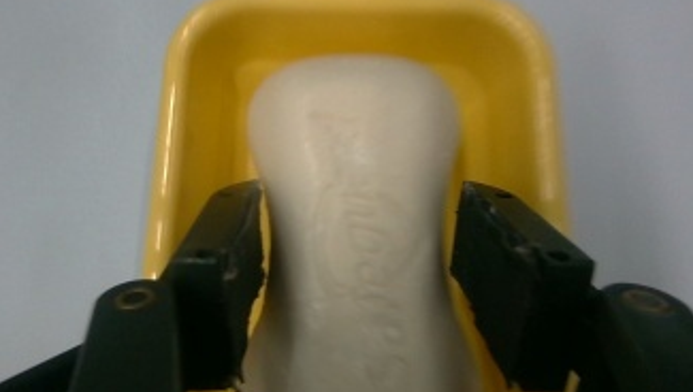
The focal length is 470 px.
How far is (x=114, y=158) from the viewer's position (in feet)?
0.45

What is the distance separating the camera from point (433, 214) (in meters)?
0.08

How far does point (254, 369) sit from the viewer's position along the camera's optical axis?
8.0 cm

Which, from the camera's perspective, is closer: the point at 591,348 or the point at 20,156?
the point at 591,348

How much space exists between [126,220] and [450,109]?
0.325ft

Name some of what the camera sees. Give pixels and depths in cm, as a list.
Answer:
- yellow dish (184,71): 11.0 cm
- soap bar (357,252): 7.8 cm

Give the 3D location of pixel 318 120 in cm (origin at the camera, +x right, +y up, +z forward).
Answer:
(-0.5, 1.3, 8.3)

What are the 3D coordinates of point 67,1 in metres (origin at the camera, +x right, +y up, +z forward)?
(-0.094, 0.066, 0.149)

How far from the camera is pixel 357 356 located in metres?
0.07

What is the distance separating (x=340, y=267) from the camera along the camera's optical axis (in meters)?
0.08

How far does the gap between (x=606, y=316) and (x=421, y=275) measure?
0.089 feet

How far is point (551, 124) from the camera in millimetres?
108

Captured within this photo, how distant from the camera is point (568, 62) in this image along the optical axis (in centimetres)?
15.3

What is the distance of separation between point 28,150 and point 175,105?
6.5cm

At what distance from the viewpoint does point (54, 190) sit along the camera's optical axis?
13.5 centimetres

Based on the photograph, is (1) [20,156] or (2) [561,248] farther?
(1) [20,156]

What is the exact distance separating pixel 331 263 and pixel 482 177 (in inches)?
2.49

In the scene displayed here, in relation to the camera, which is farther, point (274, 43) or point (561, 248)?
point (274, 43)
